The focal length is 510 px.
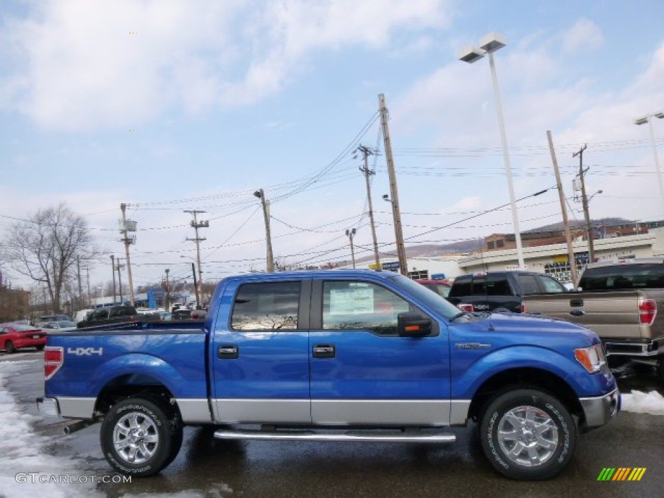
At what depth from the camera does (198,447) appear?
224 inches

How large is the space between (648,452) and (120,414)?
4.91 meters

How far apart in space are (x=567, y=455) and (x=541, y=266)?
59674mm

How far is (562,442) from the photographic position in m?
4.12

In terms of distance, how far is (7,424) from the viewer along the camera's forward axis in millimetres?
7309

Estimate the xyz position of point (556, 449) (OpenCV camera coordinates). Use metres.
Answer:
(1.83, 1.63, 4.13)

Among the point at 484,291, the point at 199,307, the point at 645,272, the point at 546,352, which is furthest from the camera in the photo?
the point at 199,307

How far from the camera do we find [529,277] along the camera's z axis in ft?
36.7

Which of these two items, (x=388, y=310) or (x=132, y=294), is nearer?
(x=388, y=310)

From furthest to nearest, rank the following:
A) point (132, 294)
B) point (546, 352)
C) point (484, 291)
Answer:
1. point (132, 294)
2. point (484, 291)
3. point (546, 352)

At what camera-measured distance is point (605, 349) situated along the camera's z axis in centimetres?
597

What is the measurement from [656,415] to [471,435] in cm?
219

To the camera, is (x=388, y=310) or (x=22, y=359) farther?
(x=22, y=359)

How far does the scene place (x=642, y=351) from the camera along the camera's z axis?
21.1ft

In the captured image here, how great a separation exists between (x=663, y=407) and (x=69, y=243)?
69.3 m

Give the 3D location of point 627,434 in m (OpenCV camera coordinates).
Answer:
(3.03, 1.90, 5.20)

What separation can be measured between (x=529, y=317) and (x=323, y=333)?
197cm

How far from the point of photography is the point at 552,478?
4.16 meters

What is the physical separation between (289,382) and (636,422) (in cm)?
393

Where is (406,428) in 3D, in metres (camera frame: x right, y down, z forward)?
(0.65, 1.56, 4.40)

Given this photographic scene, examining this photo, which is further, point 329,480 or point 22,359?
point 22,359

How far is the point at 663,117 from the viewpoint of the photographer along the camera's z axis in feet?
78.9

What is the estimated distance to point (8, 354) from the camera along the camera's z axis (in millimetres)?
23016
